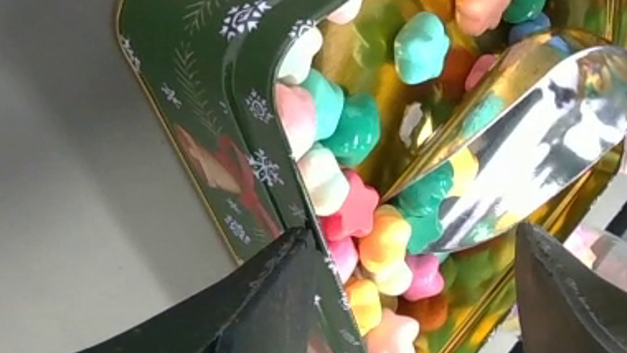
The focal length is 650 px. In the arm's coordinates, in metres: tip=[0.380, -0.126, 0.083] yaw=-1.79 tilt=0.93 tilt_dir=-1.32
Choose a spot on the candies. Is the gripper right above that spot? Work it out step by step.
Candies: pixel (418, 50)
Spot straight below the gripper: (236, 153)
Gap right in the picture ≈ 0.057 m
Gap up in the picture ≈ 0.020 m
Picture right, in the arm's axes = (cos(yaw), sin(yaw)) = (cos(-1.79), sin(-1.79)) = (-0.217, -0.976)
Picture up, in the arm's axes = (-sin(yaw), cos(yaw)) = (0.976, -0.217)
Move = gap right · picture right + gap up · picture up = 0.057 · (-0.217, -0.976) + 0.020 · (0.976, -0.217) = (0.007, -0.060) m
Goal = tip + move = (0.380, -0.126) + (0.007, -0.060) = (0.387, -0.186) m
Length of the move = √(0.007² + (-0.060)²) = 0.060 m
Lined up (within 0.02 m)? 0.060 ≥ 0.02, so no
